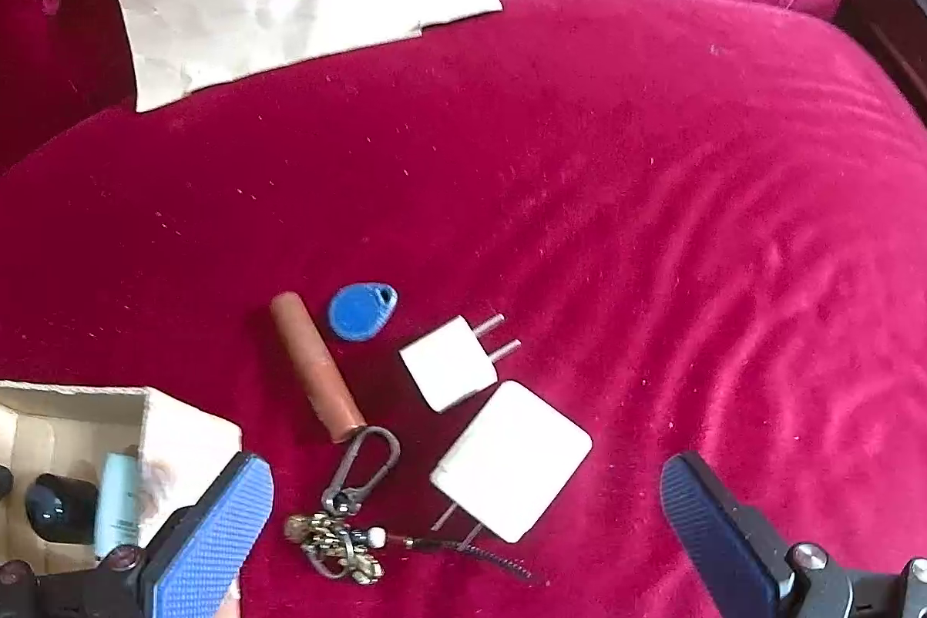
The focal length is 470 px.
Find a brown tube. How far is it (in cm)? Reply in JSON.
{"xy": [317, 377], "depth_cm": 19.7}
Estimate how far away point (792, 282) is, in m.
0.215
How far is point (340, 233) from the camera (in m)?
0.237
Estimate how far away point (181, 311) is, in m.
0.226
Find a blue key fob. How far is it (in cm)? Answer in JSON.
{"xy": [359, 312], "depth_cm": 21.6}
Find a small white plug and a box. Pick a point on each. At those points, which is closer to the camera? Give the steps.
Small white plug: pixel (451, 362), depth ≈ 18.5 cm
Box: pixel (186, 447), depth ≈ 15.6 cm
Depths: 15.6 < 18.5
Closer to the camera: box
